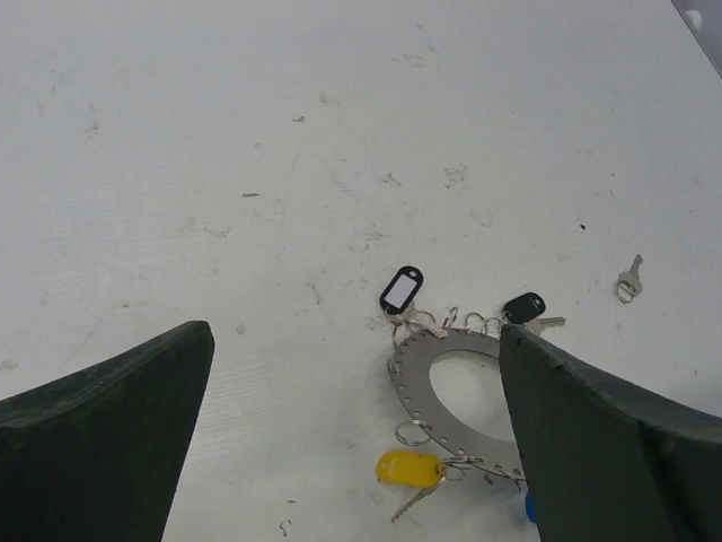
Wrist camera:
Suppose a depth-based mist overlay is applied to the picture. Which of the silver key near x=627, y=285 or the yellow key near x=407, y=468 would be hidden more by the mist?
the silver key

Would a line sliding down from the top of the photo reach the silver key near x=627, y=285 before the yellow key near x=407, y=468?
yes

Suppose you list the objects from nearest to farthest relative to the camera. Is the silver key near x=627, y=285 listed earlier than the yellow key near x=407, y=468?
no

From the camera's view, can you rule out the yellow key near x=407, y=468 being to the right of the silver key near x=627, y=285?
yes

Which piece, left or right, would the silver key near x=627, y=285 land in if the picture were sliced top to bottom at a point between the yellow key near x=407, y=468 and the silver key near x=627, y=285?
right

